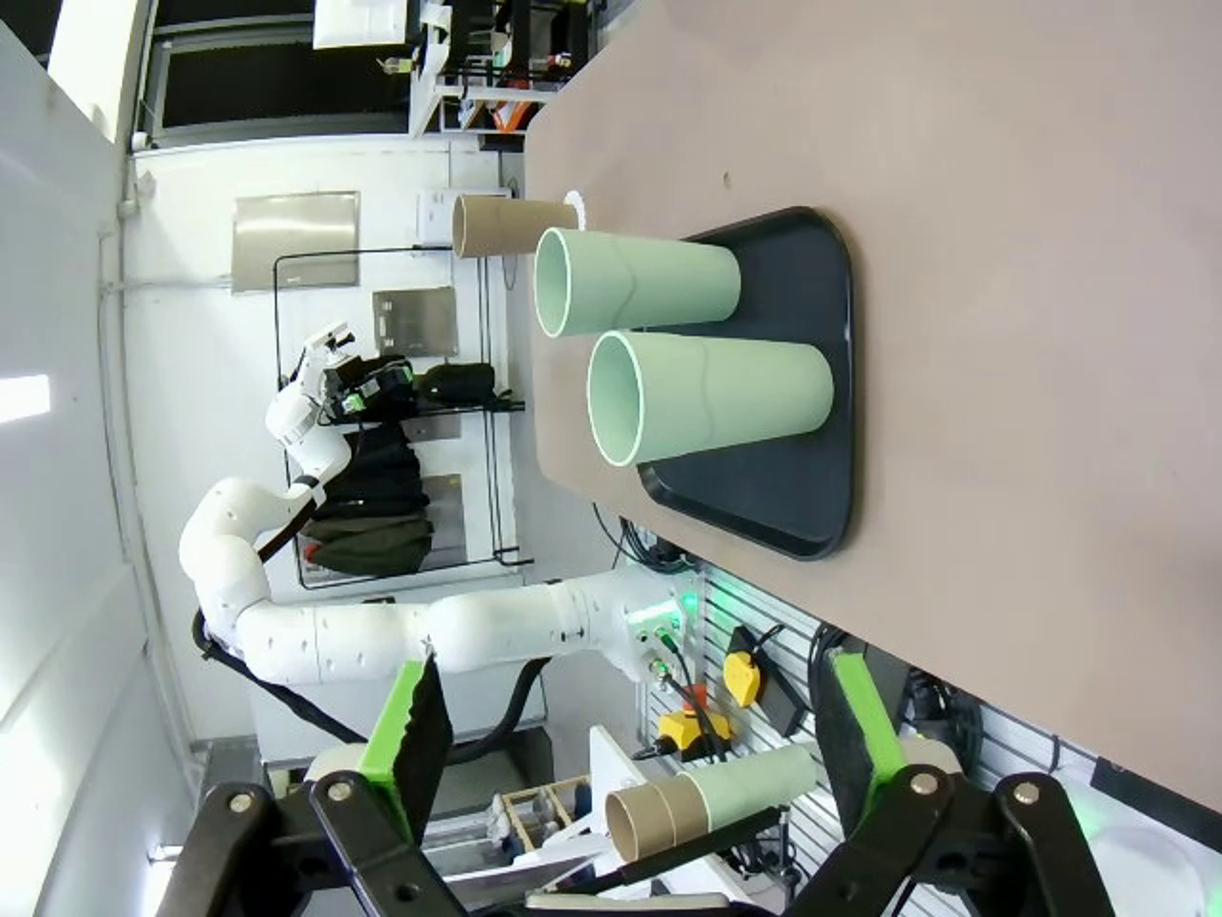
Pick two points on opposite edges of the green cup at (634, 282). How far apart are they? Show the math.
Physical span ~ 17.1 cm
Opposite edges: (535, 282), (739, 282)
Span in the image = 739 - 535 = 204 px
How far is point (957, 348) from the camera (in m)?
0.369
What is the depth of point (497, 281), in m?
4.082
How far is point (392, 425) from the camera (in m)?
3.804
